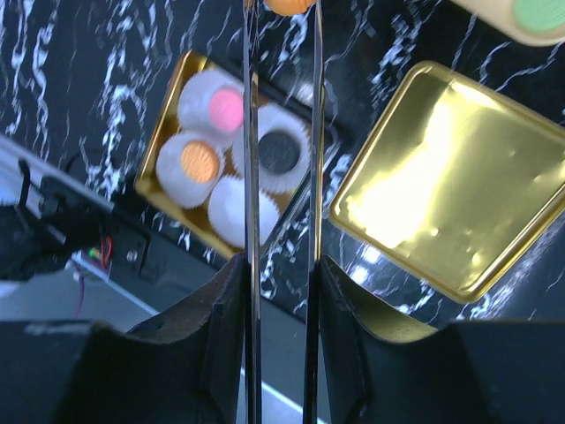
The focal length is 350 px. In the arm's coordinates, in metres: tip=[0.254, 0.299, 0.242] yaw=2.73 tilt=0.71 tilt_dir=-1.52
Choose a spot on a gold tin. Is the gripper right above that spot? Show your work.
Gold tin: pixel (452, 187)
Spot straight below the gripper: (363, 184)
Error right in the picture ≈ 0.084 m
Error up in the picture ≈ 0.001 m
Picture right, in the arm's axes = (cos(yaw), sin(yaw)) = (cos(2.73), sin(2.73)) = (-0.916, 0.400)
Picture up, in the arm's axes = (-sin(yaw), cos(yaw)) = (-0.400, -0.916)
Move = error right · picture right + error up · picture up = 0.084 · (-0.916, 0.400) + 0.001 · (-0.400, -0.916) = (-0.077, 0.033) m
Target = tip + move = (0.254, 0.299) + (-0.077, 0.033) = (0.177, 0.332) m
Length of the move = √((-0.077)² + 0.033²) = 0.084 m
Lined up (within 0.02 m)? 0.084 ≥ 0.02, so no
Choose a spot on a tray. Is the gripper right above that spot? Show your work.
Tray: pixel (499, 13)
Spot straight below the gripper: (363, 184)
Error right in the picture ≈ 0.104 m
Error up in the picture ≈ 0.146 m
Picture right, in the arm's axes = (cos(yaw), sin(yaw)) = (cos(2.73), sin(2.73)) = (-0.916, 0.400)
Picture up, in the arm's axes = (-sin(yaw), cos(yaw)) = (-0.400, -0.916)
Move = error right · picture right + error up · picture up = 0.104 · (-0.916, 0.400) + 0.146 · (-0.400, -0.916) = (-0.154, -0.092) m
Target = tip + move = (0.254, 0.299) + (-0.154, -0.092) = (0.100, 0.207) m
Length of the move = √((-0.154)² + (-0.092)²) = 0.179 m
Lined up (within 0.02 m)? 0.179 ≥ 0.02, so no
